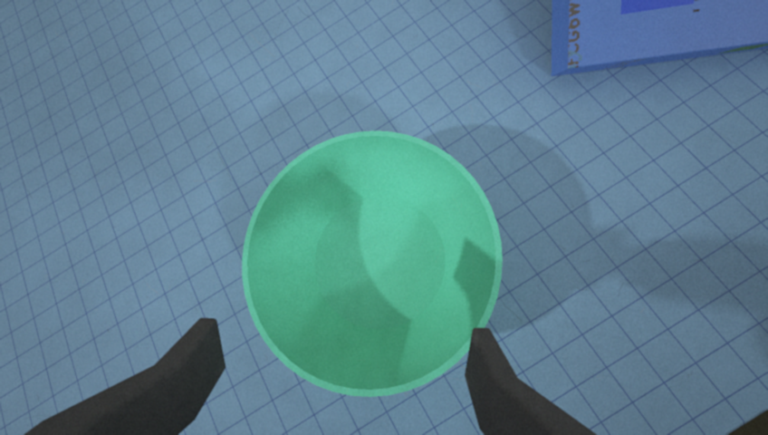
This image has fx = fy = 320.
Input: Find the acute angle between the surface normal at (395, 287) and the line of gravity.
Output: 0°
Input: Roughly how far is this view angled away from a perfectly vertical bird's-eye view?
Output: 15°
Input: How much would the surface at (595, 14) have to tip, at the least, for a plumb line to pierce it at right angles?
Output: 27°
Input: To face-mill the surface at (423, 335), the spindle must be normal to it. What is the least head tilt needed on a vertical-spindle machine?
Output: 57°
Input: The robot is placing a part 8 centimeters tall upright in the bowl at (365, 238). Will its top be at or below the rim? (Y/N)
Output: N
